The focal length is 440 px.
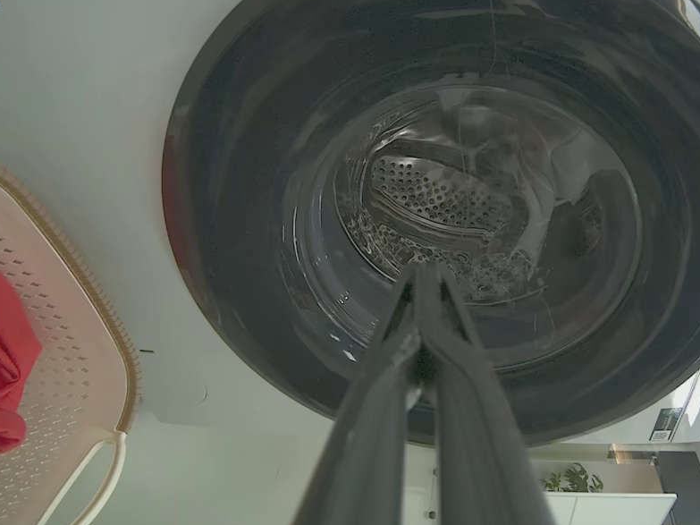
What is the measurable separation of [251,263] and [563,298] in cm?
29.4

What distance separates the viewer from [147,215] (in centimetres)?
43.4

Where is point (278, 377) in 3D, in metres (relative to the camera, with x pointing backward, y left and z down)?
(-0.490, 0.075, 0.125)

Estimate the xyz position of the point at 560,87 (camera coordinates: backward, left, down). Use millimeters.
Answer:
(-276, -141, -119)

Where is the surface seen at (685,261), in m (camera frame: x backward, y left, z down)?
(-0.300, -0.257, -0.001)

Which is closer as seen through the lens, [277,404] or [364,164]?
[364,164]

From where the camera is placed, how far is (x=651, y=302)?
0.333 meters

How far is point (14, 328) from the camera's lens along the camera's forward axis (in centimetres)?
41.1

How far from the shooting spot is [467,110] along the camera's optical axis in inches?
13.03

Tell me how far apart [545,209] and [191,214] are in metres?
0.301

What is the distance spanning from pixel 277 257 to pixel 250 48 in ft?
0.586

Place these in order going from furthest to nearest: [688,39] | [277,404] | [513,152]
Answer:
[277,404], [513,152], [688,39]

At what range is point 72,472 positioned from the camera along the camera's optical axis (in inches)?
16.95

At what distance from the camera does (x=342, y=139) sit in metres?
0.359

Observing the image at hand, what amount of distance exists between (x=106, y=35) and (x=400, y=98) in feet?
0.727

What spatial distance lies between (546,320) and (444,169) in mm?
184

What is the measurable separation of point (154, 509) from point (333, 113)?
0.736 meters

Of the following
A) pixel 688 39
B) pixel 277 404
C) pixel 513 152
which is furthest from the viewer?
pixel 277 404

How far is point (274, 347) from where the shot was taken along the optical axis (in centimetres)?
46.7

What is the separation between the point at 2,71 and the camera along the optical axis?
38.5 cm

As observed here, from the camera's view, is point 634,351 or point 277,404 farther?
point 277,404

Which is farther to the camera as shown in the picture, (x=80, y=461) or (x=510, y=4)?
(x=80, y=461)

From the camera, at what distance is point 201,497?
88.6 centimetres
